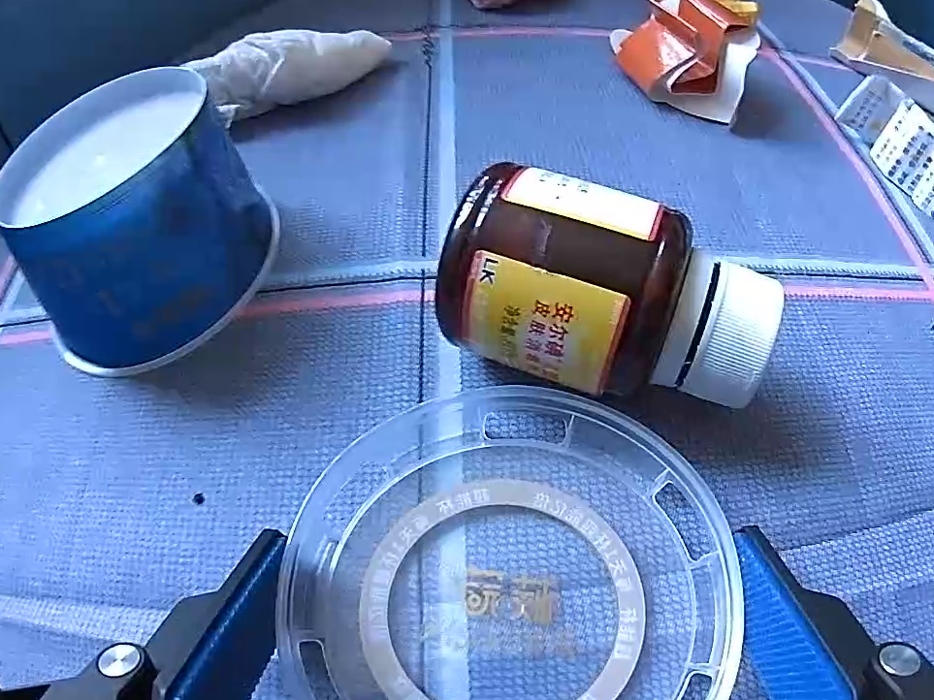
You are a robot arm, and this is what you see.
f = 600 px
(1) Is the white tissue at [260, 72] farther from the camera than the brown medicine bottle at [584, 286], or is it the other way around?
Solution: the white tissue
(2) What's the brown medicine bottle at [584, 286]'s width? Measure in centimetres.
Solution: ~4.1 centimetres
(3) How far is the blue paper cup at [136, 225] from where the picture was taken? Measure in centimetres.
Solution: ~11.7 centimetres
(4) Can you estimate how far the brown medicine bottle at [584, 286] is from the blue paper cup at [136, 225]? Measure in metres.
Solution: ~0.103 metres
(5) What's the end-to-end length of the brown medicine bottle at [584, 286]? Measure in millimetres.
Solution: ~68 millimetres
